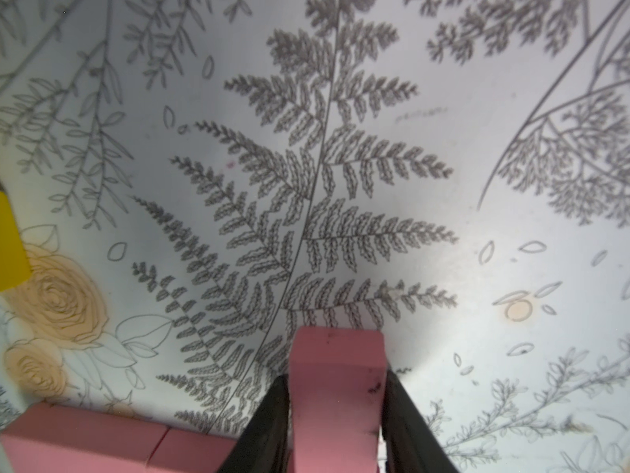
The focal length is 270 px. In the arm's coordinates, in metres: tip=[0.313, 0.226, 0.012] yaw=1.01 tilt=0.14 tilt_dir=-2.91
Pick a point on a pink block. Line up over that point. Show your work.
Pink block: pixel (338, 358)
Where the gripper would land: (334, 389)
Gap right in the picture ≈ 0.003 m
Gap up in the picture ≈ 0.024 m
Picture right, in the arm's axes = (cos(yaw), sin(yaw)) = (cos(1.01), sin(1.01)) = (0.532, 0.847)
Picture up, in the arm's axes = (-sin(yaw), cos(yaw)) = (-0.847, 0.532)
Move = gap right × picture right + gap up × picture up = 0.003 × (0.532, 0.847) + 0.024 × (-0.847, 0.532) = (-0.019, 0.015) m
Goal = tip + move = (0.313, 0.226) + (-0.019, 0.015) = (0.294, 0.241) m
Length of the move = √((-0.019)² + 0.015²) = 0.024 m
Already lined up (within 0.02 m)? 0.024 ≥ 0.02, so no
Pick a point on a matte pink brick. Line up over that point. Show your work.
Matte pink brick: pixel (188, 452)
Where the gripper would land: (334, 389)
Gap right in the picture ≈ -0.057 m
Gap up in the picture ≈ -0.031 m
Picture right, in the arm's axes = (cos(yaw), sin(yaw)) = (cos(1.01), sin(1.01)) = (0.532, 0.847)
Picture up, in the arm's axes = (-sin(yaw), cos(yaw)) = (-0.847, 0.532)
Move = gap right × picture right + gap up × picture up = -0.057 × (0.532, 0.847) + (-0.031) × (-0.847, 0.532) = (-0.004, -0.065) m
Goal = tip + move = (0.313, 0.226) + (-0.004, -0.065) = (0.309, 0.161) m
Length of the move = √((-0.004)² + (-0.065)²) = 0.065 m
Already lined up (within 0.02 m)? 0.065 ≥ 0.02, so no
